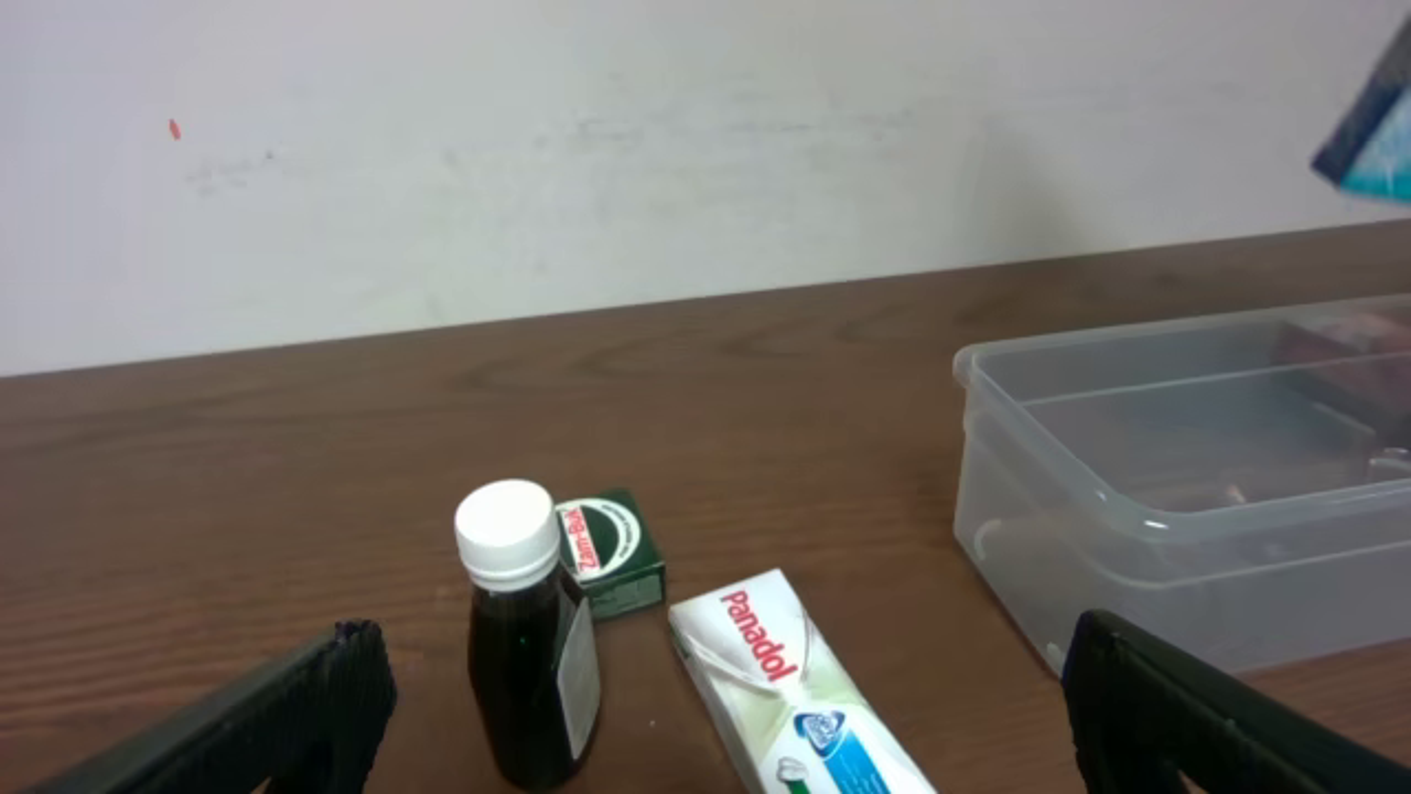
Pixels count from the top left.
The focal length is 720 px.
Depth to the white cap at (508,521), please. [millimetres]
Estimated at 207mm.
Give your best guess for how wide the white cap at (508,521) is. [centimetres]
Roughly 2.8cm.
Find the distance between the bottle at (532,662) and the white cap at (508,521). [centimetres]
The distance is about 4.7cm.
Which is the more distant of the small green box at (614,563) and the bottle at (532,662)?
The more distant is the small green box.
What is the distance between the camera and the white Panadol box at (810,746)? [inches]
9.1in.
